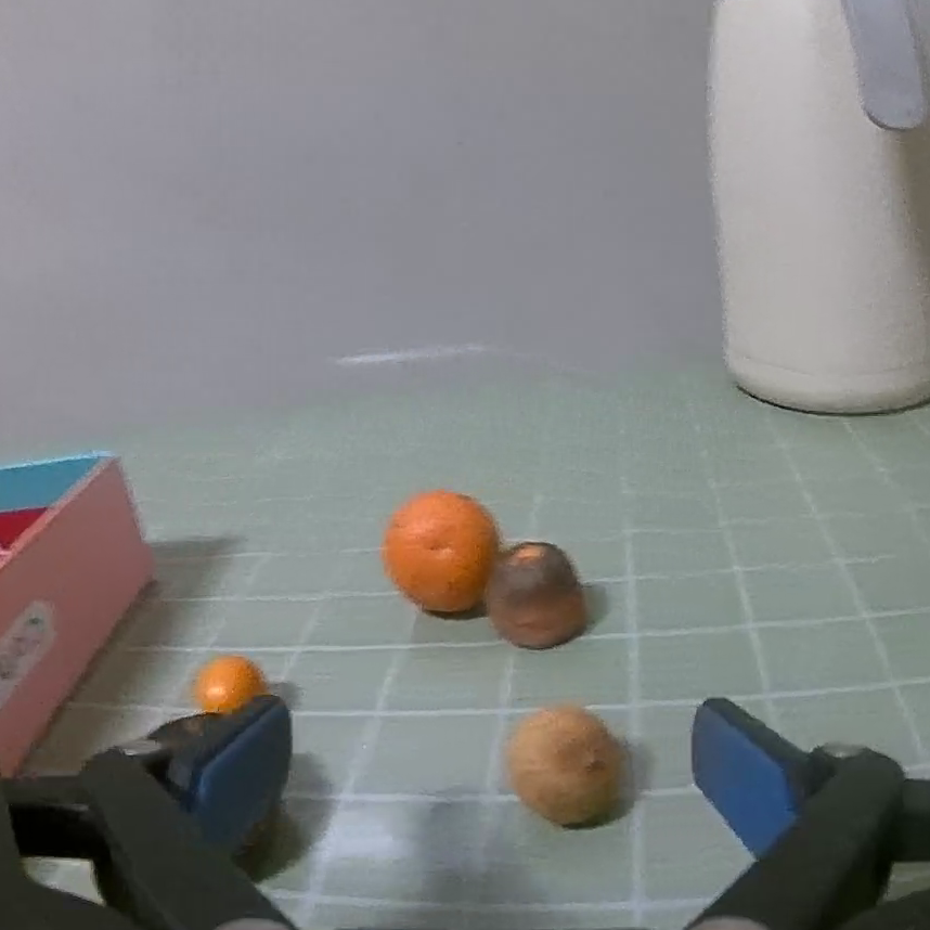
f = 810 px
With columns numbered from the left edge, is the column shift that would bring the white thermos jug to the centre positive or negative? negative
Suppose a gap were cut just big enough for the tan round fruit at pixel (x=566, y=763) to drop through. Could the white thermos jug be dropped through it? no
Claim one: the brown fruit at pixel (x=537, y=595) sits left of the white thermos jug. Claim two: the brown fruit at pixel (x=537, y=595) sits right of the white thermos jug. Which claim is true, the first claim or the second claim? the first claim
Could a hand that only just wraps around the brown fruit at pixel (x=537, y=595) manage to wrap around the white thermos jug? no
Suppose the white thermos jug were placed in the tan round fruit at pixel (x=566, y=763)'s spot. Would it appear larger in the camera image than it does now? yes
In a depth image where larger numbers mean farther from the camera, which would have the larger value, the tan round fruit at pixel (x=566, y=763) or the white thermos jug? the white thermos jug
